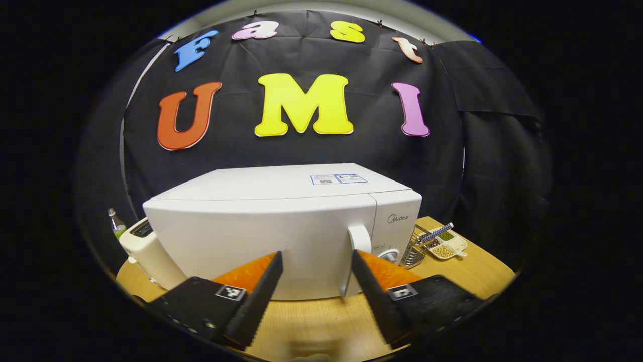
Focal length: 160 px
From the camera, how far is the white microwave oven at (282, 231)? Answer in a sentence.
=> The scene depth at the white microwave oven at (282, 231) is 15 centimeters.
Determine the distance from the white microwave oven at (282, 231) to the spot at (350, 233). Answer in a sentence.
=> The white microwave oven at (282, 231) and the spot at (350, 233) are 7 centimeters apart.
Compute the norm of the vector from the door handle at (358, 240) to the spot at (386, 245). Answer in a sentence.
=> From the door handle at (358, 240) to the spot at (386, 245) it is 6 centimeters.
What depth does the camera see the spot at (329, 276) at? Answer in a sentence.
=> The camera sees the spot at (329, 276) at a depth of 18 centimeters.
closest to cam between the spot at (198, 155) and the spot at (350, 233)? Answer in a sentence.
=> Between the spot at (350, 233) and the spot at (198, 155), the nearer to the camera turns out to be the spot at (350, 233).
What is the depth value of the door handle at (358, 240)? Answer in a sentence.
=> In this image, the depth of the door handle at (358, 240) is roughly 15 centimeters.
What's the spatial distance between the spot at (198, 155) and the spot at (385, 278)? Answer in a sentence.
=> The estimated distance from the spot at (385, 278) to the spot at (198, 155) is 60 centimeters.
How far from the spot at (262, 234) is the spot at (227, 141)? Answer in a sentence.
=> The straight-line distance between the spot at (227, 141) and the spot at (262, 234) is 45 centimeters.
